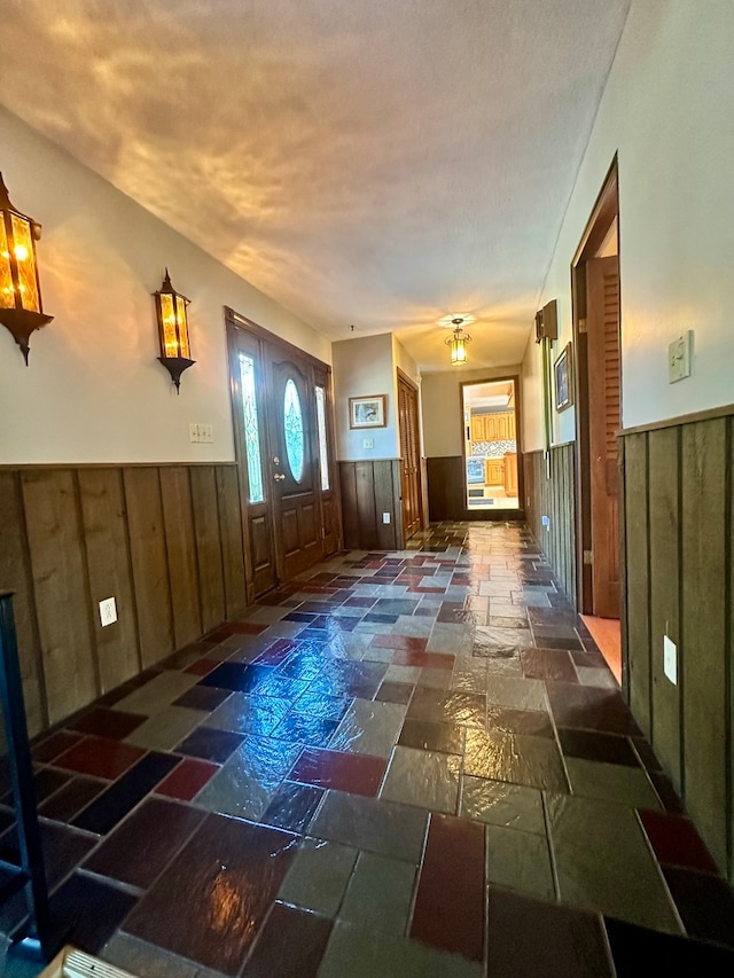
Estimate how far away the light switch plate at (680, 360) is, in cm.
108.5
